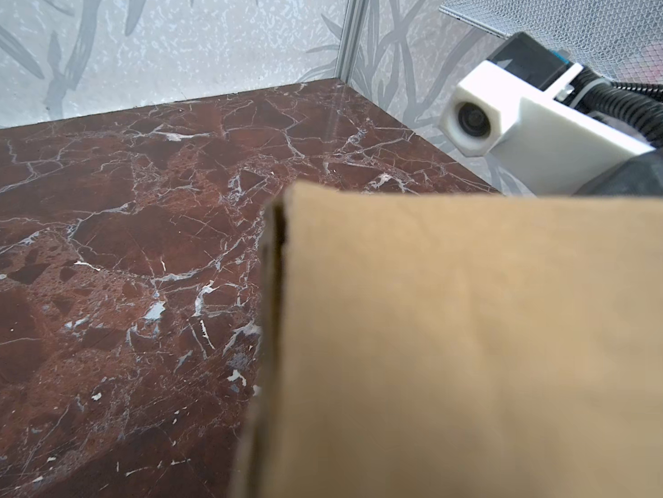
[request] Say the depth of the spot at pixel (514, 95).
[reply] 0.144 m
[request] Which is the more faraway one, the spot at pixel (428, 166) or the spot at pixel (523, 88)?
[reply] The spot at pixel (428, 166)
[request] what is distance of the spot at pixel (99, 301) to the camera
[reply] 0.279 m
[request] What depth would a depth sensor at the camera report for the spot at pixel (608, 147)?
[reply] 0.129 m
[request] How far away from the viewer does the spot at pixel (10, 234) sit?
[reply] 0.301 m
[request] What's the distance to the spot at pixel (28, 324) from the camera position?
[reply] 0.252 m
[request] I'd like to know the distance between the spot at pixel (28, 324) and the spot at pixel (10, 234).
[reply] 0.116 m
